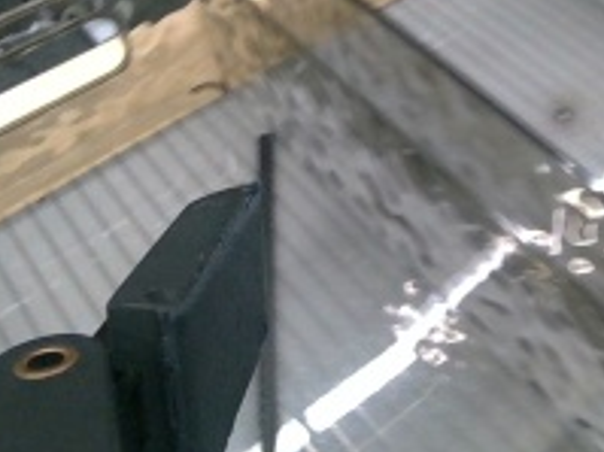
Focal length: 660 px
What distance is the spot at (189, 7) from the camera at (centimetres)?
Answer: 27.9
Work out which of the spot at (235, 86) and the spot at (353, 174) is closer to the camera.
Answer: spot at (353, 174)
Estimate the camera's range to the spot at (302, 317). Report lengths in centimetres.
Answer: 24.8
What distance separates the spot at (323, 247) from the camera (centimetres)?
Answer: 26.2
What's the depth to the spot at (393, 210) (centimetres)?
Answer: 23.5
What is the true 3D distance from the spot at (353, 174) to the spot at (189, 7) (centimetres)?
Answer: 10.4
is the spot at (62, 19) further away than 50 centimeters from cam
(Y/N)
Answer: N
